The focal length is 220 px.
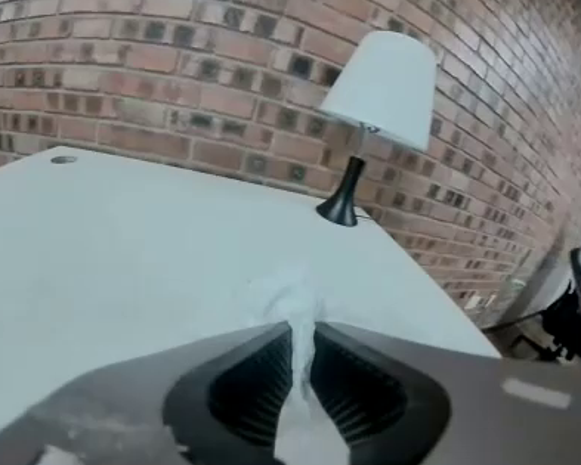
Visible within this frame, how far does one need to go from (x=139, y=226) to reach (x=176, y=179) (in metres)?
0.19

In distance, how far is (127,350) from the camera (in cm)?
13.1

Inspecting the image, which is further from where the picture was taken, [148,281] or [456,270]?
[456,270]

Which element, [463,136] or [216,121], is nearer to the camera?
[216,121]

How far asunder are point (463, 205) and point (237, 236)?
794 millimetres

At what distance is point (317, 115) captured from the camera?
0.47 m

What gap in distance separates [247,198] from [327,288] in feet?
0.82

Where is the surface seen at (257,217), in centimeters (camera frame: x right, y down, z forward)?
(-5.5, -2.4, 37.3)

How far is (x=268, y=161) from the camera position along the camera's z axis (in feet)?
1.68

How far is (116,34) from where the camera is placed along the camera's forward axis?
301mm

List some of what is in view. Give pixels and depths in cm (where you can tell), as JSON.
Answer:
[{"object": "table", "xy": [36, 256]}, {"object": "white shade", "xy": [383, 98], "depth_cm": 28.9}, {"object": "tissue", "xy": [294, 322]}]

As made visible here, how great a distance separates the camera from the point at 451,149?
56.5 cm

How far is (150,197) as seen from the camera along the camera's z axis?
32.5 centimetres

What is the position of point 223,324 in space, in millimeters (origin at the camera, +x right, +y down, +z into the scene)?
(-56, 78, 181)

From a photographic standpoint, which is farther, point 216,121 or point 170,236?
point 216,121

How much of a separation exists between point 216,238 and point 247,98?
33.4 cm

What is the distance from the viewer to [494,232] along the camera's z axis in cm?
78.7

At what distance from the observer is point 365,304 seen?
0.25 metres
